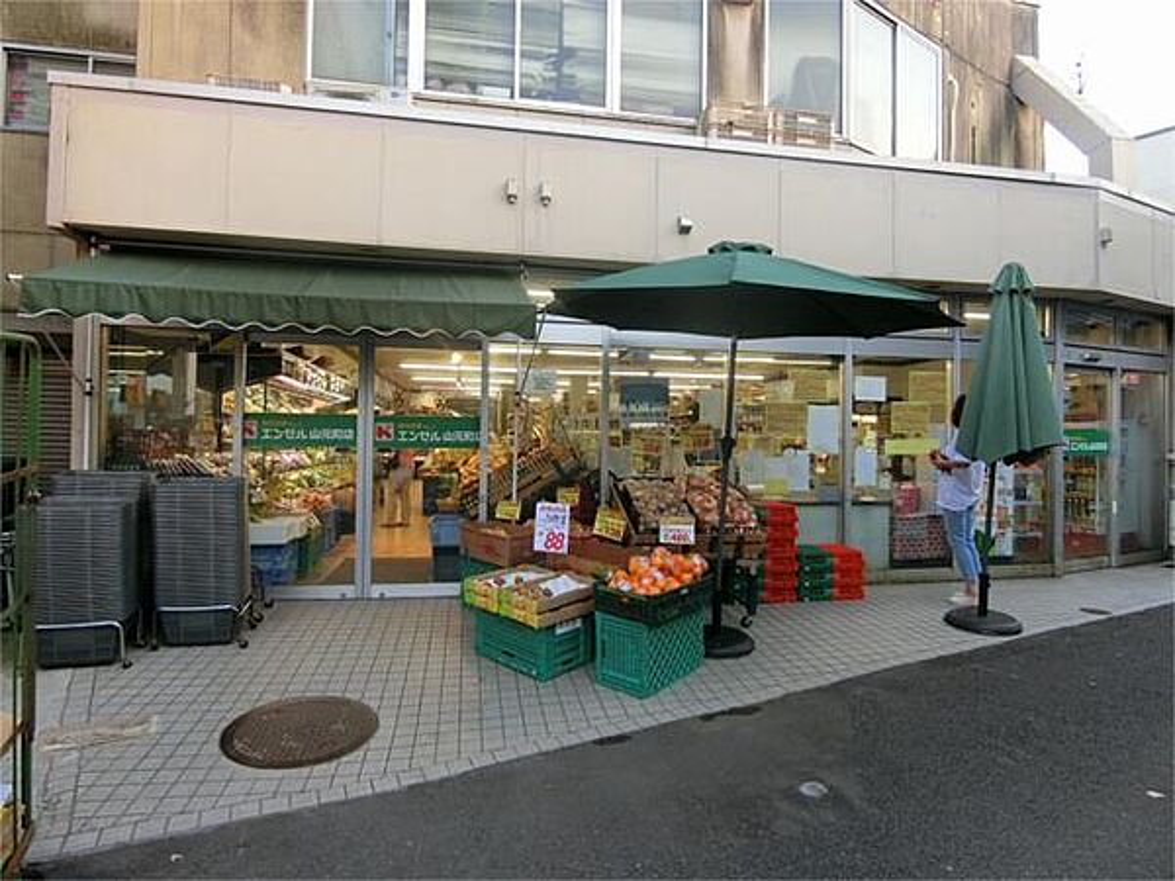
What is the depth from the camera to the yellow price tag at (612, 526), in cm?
602.5
